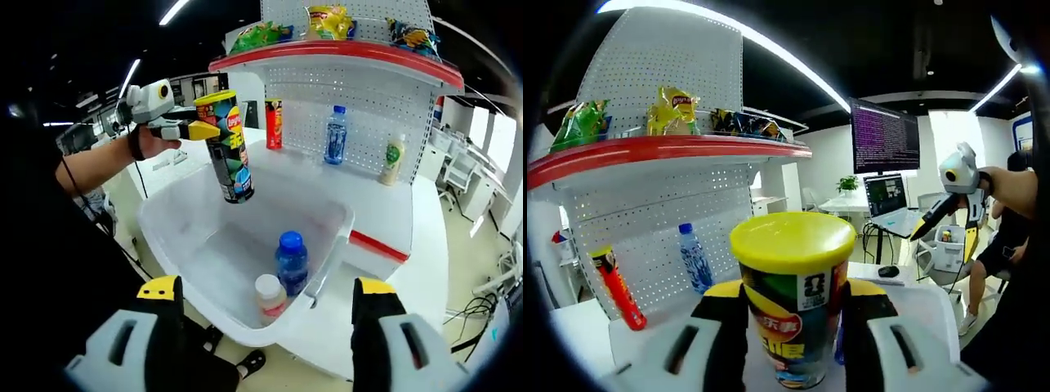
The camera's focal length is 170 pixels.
Operator: how far away is the monitor @ (885, 134) from the camera in this shot
Robot: The monitor @ (885, 134) appears at a camera distance of 29.7 in.
Operator: How much distance lies between the monitor @ (885, 134) and the surface at (887, 101), point to point?
Robot: Going straight from the monitor @ (885, 134) to the surface at (887, 101) covers 137.2 in.
Operator: Depth-wise, which is further back, the tall chip can @ (792, 302) or the surface at (826, 186)?
Robot: When the tall chip can @ (792, 302) and the surface at (826, 186) are compared by camera distance, the farther is the surface at (826, 186).
Operator: Please tell me whether the surface at (826, 78) or the surface at (667, 303) is farther from the camera.
Robot: Comparing the surface at (667, 303) and the surface at (826, 78), the more distant object is the surface at (826, 78).
Operator: Camera distance of the surface at (729, 131)?
Robot: The photo places the surface at (729, 131) at a depth of 19.1 in.
